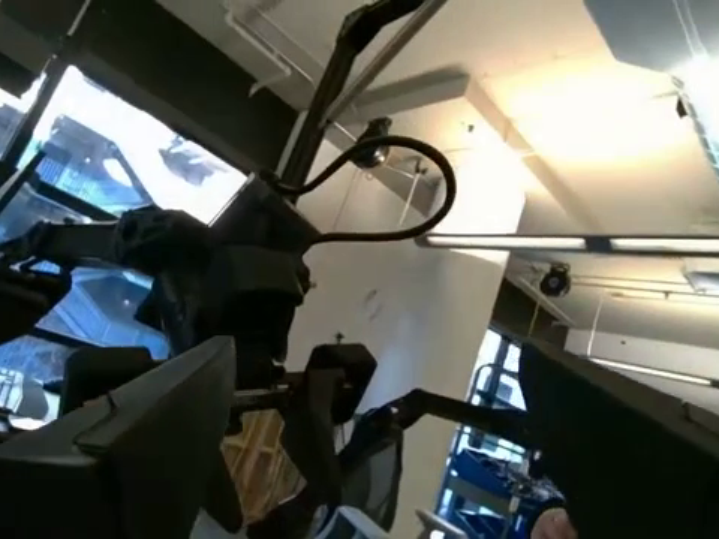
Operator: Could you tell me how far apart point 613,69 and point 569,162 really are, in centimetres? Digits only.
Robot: 80.5
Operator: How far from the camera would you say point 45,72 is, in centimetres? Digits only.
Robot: 284.2
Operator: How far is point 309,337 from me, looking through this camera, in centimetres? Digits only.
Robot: 331.2
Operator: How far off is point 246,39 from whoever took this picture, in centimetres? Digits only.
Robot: 308.9
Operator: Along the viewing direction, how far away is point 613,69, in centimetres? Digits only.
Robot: 235.8
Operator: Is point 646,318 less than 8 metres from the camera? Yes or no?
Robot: Yes.
